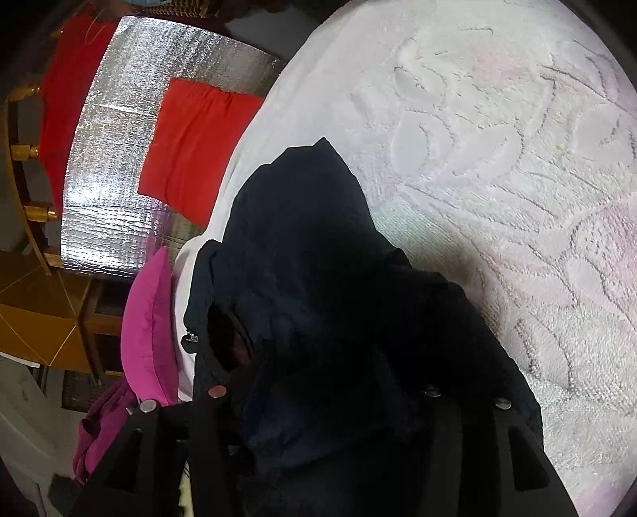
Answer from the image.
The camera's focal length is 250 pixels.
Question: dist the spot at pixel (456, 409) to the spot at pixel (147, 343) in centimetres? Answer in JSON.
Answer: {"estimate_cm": 58.0}

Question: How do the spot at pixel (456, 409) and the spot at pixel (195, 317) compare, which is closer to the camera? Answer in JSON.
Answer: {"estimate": "spot at pixel (456, 409)"}

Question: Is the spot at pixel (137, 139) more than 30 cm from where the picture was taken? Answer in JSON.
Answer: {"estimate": true}

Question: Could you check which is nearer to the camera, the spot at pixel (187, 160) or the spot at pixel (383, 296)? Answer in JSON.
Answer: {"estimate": "spot at pixel (383, 296)"}

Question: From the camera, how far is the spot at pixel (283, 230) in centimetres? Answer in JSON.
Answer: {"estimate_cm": 15.5}

